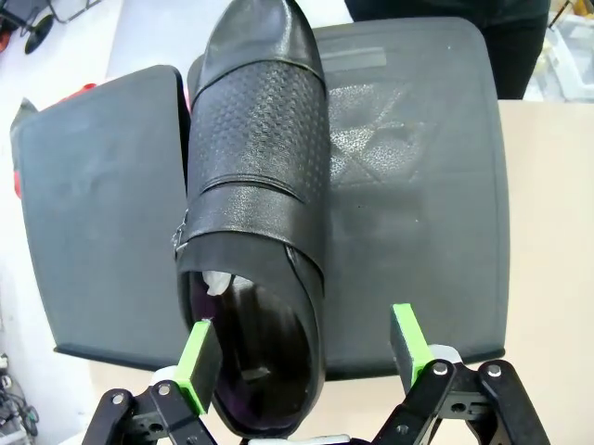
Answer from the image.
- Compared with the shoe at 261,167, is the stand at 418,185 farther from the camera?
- yes
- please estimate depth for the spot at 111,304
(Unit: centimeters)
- 26.7 centimeters
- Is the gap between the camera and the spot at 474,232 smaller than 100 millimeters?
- no
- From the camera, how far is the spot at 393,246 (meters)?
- 0.219 meters
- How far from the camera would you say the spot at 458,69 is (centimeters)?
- 18.9 centimeters
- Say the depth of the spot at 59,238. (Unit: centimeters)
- 26.5 centimeters
